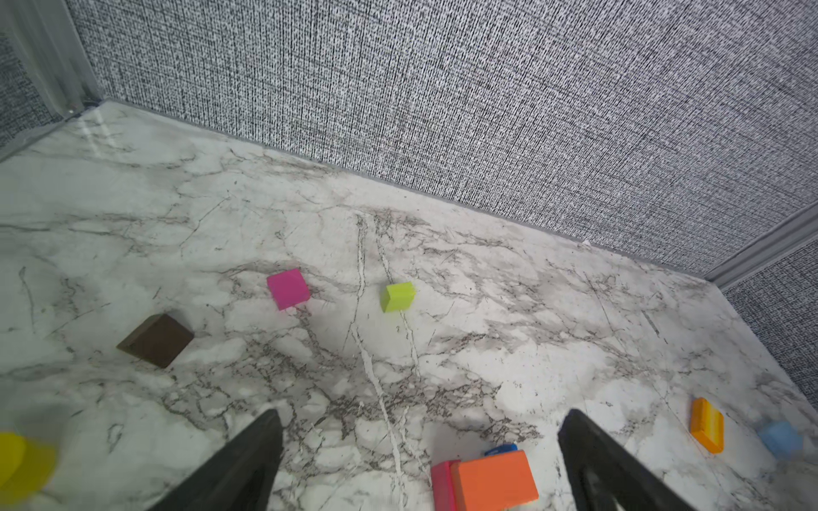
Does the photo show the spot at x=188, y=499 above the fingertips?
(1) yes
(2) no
(2)

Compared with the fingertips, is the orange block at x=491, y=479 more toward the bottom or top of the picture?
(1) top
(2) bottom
(2)

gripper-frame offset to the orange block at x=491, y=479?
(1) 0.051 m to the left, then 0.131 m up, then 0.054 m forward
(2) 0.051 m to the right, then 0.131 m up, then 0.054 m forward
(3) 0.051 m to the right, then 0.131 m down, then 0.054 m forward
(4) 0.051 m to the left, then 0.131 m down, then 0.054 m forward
(3)

